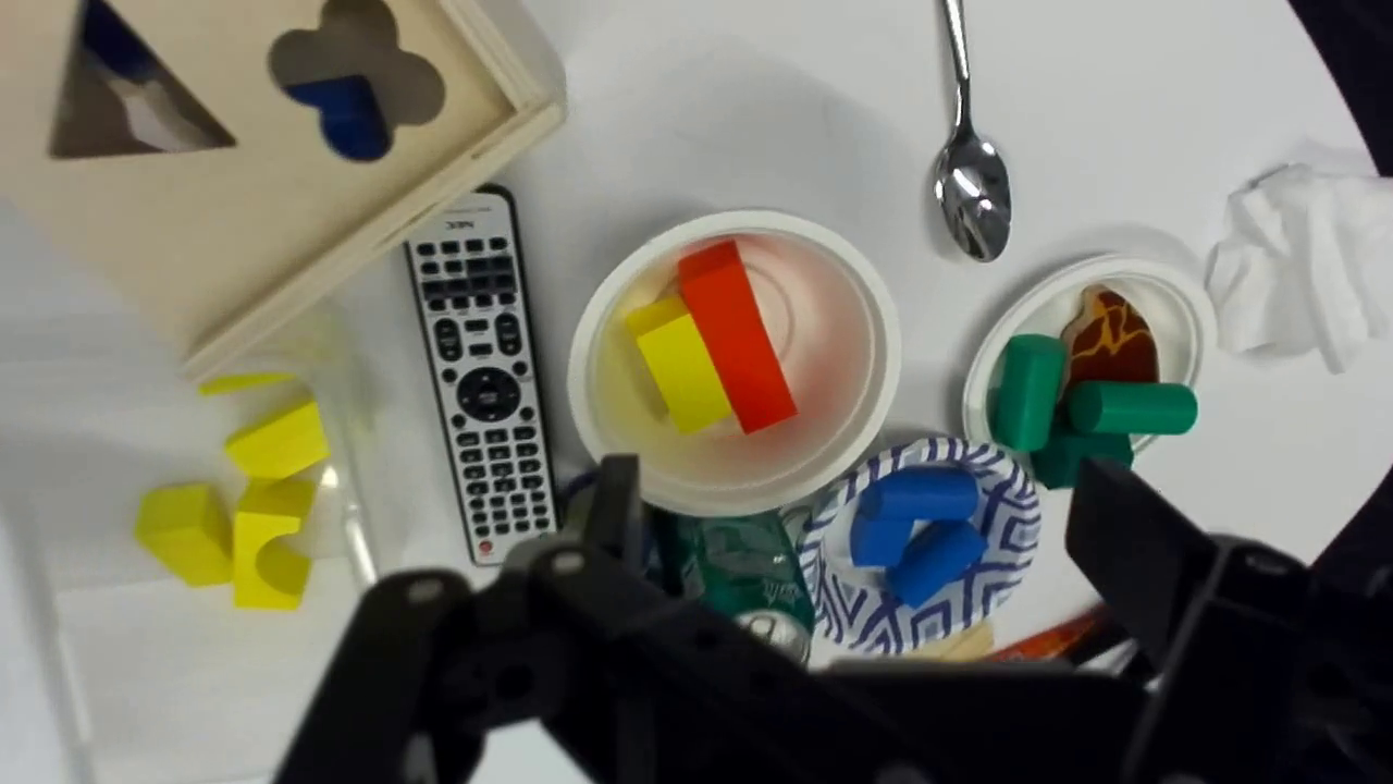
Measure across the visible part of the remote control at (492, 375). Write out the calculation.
Actual span: about 4.9 cm
Opposite edges: (433, 384), (534, 369)
Apparent span = sqrt((534 - 433)^2 + (384 - 369)^2) = 102 px
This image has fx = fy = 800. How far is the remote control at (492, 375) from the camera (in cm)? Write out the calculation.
Distance = focal length * actual span / apparent span = 800 * 4.9 / 102 = 38.4 cm
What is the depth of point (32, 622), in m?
0.419
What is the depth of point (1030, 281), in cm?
43.1
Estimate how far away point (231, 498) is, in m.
0.409
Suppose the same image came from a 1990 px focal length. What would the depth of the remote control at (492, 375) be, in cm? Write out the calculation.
Distance = focal length * actual span / apparent span = 1990 * 4.9 / 102 = 95.6 cm
